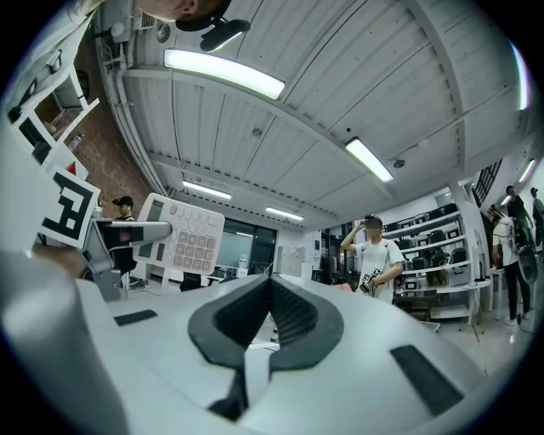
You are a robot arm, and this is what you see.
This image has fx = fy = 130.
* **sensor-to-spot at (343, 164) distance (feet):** 6.7
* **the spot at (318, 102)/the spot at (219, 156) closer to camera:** spot at (318, 102)
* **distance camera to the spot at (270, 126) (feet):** 5.3
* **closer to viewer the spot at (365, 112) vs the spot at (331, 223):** spot at (365, 112)
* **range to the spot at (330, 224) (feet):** 14.2
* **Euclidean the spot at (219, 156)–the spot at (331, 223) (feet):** 13.1
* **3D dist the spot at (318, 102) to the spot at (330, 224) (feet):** 12.8
